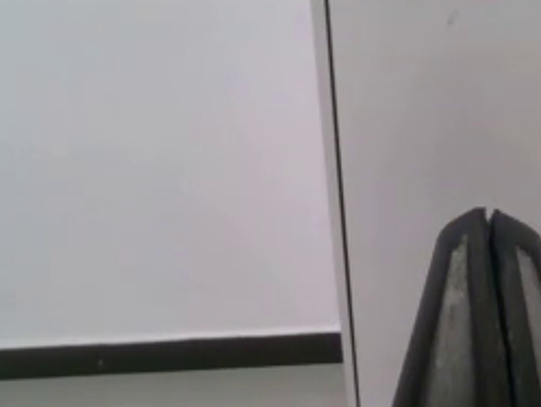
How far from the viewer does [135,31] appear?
0.771 m

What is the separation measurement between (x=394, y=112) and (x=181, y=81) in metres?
0.360

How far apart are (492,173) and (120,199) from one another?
0.517 m

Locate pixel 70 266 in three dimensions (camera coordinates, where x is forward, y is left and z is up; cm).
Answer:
(99.3, 24.9, -8.4)

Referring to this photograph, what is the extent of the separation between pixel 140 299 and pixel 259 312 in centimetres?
16.0

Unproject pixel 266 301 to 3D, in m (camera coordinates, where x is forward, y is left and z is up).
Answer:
(1.015, 0.003, -0.137)

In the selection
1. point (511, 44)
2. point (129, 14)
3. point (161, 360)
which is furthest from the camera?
point (161, 360)

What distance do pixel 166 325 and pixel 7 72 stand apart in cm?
40.6

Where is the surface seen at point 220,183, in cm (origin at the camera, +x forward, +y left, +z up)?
(88.7, 5.4, 2.2)

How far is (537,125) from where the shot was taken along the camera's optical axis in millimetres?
493

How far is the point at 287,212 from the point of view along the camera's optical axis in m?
0.909

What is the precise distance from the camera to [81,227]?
0.947m

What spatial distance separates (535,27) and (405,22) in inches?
3.36

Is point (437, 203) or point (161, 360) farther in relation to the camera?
point (161, 360)

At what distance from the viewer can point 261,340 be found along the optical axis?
105.9 cm

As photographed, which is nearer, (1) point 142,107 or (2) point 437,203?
(2) point 437,203

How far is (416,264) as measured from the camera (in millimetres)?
586

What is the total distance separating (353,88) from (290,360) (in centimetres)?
67.7

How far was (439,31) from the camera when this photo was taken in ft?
1.487

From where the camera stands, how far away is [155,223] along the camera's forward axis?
3.062ft

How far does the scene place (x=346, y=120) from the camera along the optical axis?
0.498 meters

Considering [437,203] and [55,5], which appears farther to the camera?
[55,5]

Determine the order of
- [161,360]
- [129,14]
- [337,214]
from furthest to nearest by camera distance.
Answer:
[161,360] → [129,14] → [337,214]
